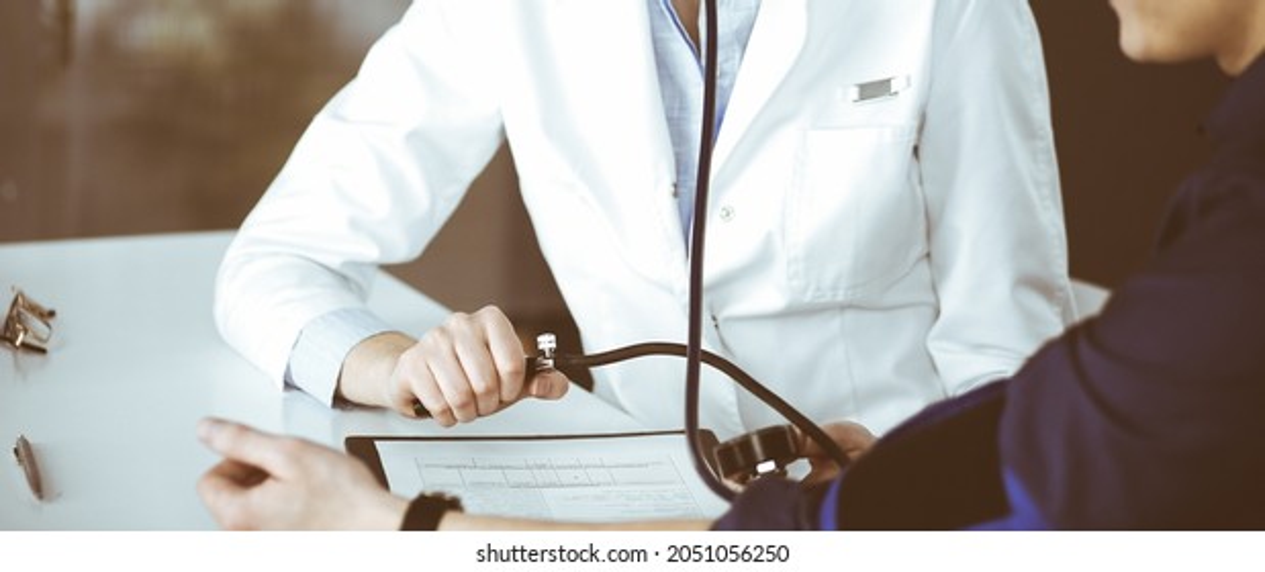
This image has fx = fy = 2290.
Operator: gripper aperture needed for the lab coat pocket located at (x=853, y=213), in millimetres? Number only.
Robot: 109
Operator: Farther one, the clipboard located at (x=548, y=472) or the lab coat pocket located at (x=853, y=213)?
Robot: lab coat pocket
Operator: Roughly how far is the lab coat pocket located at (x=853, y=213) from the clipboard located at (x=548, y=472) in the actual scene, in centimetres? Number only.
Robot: 41.3
